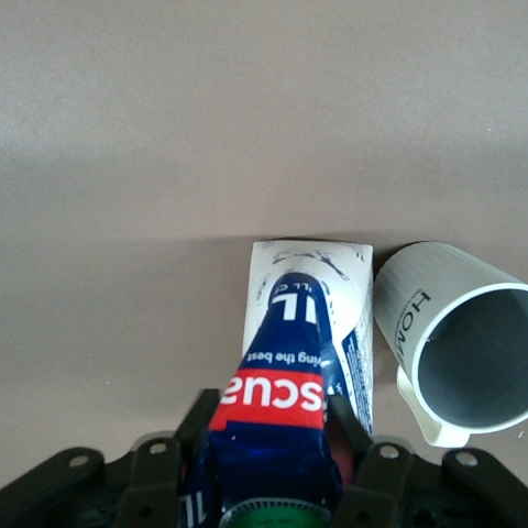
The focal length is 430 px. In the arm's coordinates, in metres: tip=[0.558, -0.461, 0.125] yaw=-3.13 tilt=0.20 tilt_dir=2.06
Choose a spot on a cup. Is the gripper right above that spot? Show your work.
Cup: at (481, 340)
Spot straight below the gripper: (267, 310)
Gap right in the image: about 0.137 m
Gap up in the image: about -0.015 m
Image right, in the arm's axes = (cos(yaw), sin(yaw)) = (cos(-3.13), sin(-3.13)) = (-1.000, -0.012)
Image up, in the arm's axes = (-sin(yaw), cos(yaw)) = (0.012, -1.000)
Move = gap right * image right + gap up * image up = 0.137 * (-1.000, -0.012) + (-0.015) * (0.012, -1.000) = (-0.137, 0.013) m
Goal = tip + move = (0.558, -0.461) + (-0.137, 0.013) = (0.421, -0.448) m
Length of the move = sqrt((-0.137)^2 + 0.013^2) = 0.138 m
Lined up (within 0.02 m)? 0.138 >= 0.02, so no
